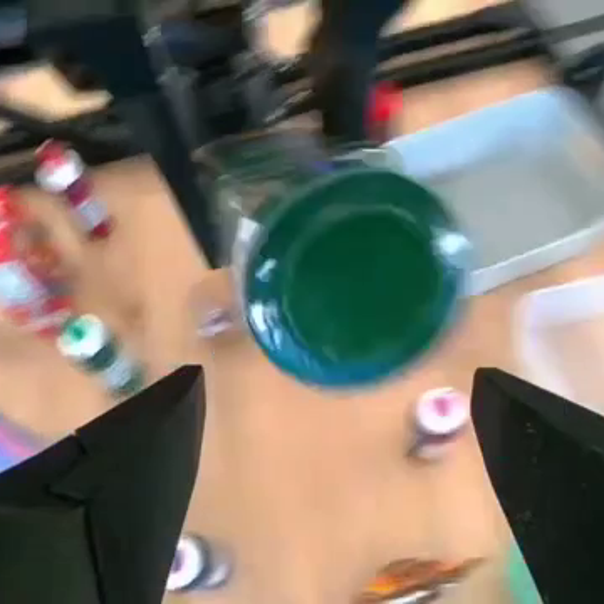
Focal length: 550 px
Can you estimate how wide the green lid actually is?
About 4.4 cm.

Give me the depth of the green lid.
About 10.6 cm.

